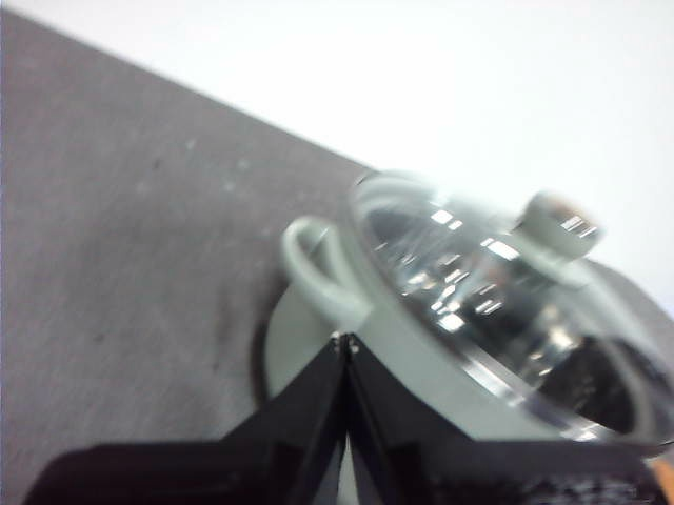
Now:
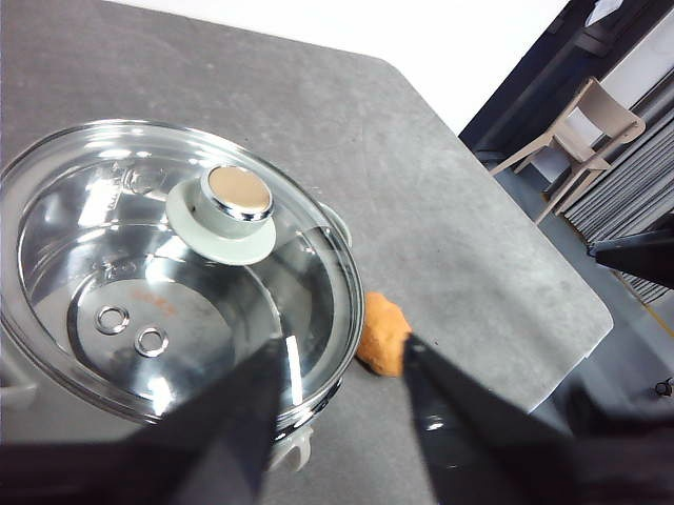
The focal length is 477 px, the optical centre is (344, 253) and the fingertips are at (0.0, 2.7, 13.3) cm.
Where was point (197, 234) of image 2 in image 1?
[523, 242]
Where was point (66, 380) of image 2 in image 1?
[413, 306]
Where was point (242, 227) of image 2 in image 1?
[568, 242]
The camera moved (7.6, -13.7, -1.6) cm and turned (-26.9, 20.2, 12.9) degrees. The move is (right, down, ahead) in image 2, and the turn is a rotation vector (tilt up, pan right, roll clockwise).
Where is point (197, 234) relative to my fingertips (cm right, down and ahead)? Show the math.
In image 1: (523, 242)
Lens distortion: small
Corrected for the turn = (523, 242) rotated by (26.9, -20.2, -12.9) degrees = (323, -20)
Disparity in y = -20 − 234 = -254 px
Pixels from centre = -20 − 253 = -273 px
Depth = (focal length × move down − pixels from centre × move ahead) ÷ disparity = (477 × (-13.7) − (-273) × (-1.6)) ÷ (-254) = (-6534.9 − 436.8) ÷ (-254) = -6971.7 ÷ (-254) = 27.4 cm
Right of the camera = (x − centre x) × depth ÷ focal length = (197 − 344) × 27.4 ÷ 477 = -8.4 cm
Down from the camera = (y − centre y) × depth ÷ focal length = (234 − 253) × 27.4 ÷ 477 = -1.1 cm
From the fingertips = (right, down, depth) − fingertips = (-8.4, -1.1, 27.4) − (0.0, 2.7, 13.3) = (-8.4, -3.8, 14.1) cm
Between the fingers? no
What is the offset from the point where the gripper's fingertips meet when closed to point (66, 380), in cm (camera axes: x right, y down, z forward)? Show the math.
In image 1: (413, 306)
Lens distortion: small
Corrected for the turn = (413, 306) rotated by (26.9, -20.2, -12.9) degrees = (224, 75)
Disparity in y = 75 − 380 = -305 px
Pixels from centre = 75 − 253 = -178 px
Depth = (focal length × move down − pixels from centre × move ahead) ÷ disparity = (477 × (-13.7) − (-178) × (-1.6)) ÷ (-305) = (-6534.9 − 284.8) ÷ (-305) = -6819.7 ÷ (-305) = 22.4 cm
Right of the camera ≈ -12.9 cm
Down from the camera ≈ 5.9 cm
From the fingertips = (right, down, depth) − fingertips = (-12.9, 5.9, 22.4) − (0.0, 2.7, 13.3) = (-12.9, 3.2, 9.1) cm
Between the fingers? no
